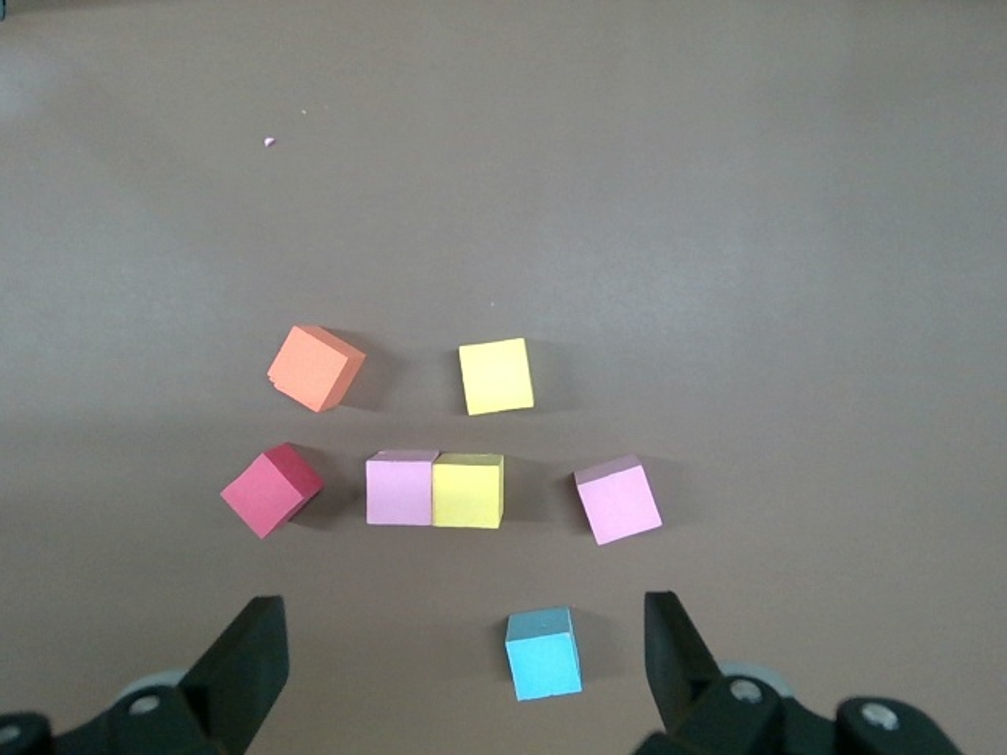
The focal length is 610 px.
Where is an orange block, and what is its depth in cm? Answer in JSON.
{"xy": [317, 365], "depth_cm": 55.6}
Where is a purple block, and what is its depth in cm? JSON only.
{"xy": [400, 475], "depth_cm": 55.0}
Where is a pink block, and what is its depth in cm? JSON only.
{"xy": [268, 494], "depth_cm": 56.5}
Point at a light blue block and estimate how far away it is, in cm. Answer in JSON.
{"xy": [543, 659], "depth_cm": 55.9}
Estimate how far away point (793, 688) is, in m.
0.602
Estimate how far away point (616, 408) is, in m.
0.599
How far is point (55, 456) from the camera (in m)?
0.643
